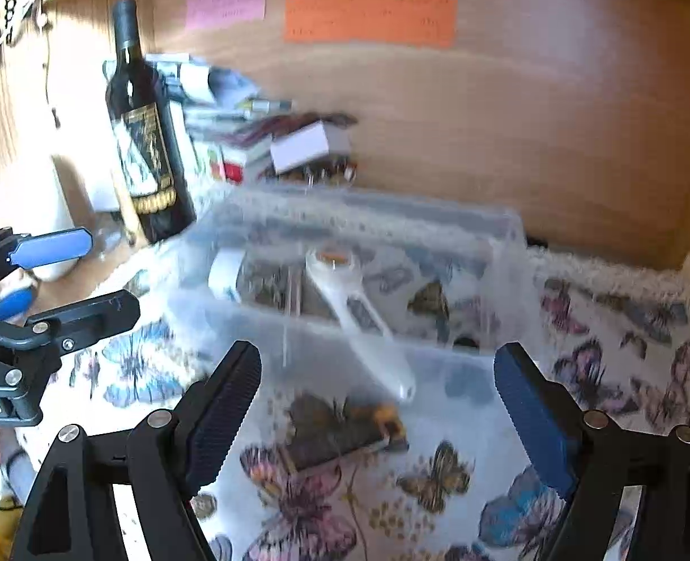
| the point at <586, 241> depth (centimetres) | 35.5 |
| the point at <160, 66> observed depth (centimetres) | 29.4 |
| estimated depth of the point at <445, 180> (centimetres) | 39.3 |
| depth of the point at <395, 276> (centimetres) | 32.0 |
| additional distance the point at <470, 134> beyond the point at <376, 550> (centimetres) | 20.0 |
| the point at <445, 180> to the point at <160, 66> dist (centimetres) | 36.3 |
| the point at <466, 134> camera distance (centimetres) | 34.9 |
